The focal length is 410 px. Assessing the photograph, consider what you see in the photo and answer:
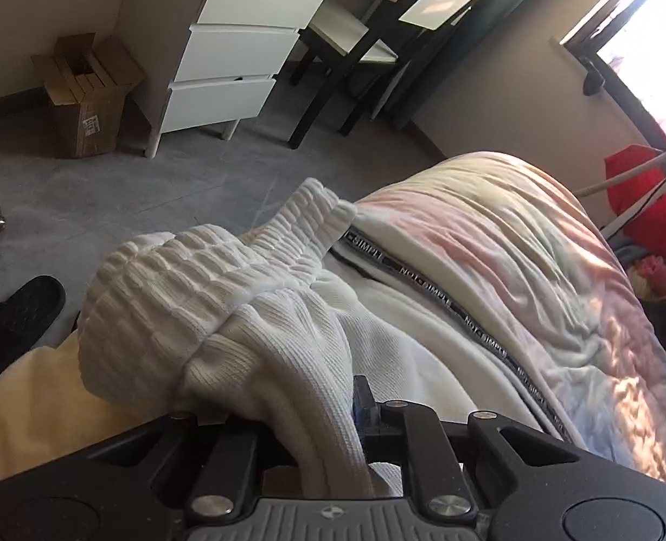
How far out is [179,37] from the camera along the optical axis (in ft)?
2.548

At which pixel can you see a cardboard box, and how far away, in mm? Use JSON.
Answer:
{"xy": [85, 92], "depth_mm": 808}

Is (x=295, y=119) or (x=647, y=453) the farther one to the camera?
(x=295, y=119)

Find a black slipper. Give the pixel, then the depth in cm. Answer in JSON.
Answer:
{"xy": [12, 326], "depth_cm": 62.1}

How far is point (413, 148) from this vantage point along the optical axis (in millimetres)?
1864

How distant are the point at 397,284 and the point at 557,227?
1.363 feet

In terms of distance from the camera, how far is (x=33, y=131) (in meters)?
0.888

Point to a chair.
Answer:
(384,38)

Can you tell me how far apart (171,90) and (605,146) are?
1615 mm

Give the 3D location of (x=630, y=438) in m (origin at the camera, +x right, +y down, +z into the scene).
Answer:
(0.418, 0.228, 0.413)

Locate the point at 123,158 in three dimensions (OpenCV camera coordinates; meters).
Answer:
(-0.596, -0.326, 1.010)

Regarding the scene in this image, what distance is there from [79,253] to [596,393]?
1.020 meters

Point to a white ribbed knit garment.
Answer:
[232, 293]

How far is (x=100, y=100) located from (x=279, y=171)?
631mm

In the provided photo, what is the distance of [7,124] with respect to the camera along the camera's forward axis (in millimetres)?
847

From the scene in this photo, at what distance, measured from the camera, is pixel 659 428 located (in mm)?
487

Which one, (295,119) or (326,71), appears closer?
(295,119)

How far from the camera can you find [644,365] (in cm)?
53.9

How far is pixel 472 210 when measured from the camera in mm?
451

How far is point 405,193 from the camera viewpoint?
44.3cm

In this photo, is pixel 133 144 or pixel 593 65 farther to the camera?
pixel 593 65
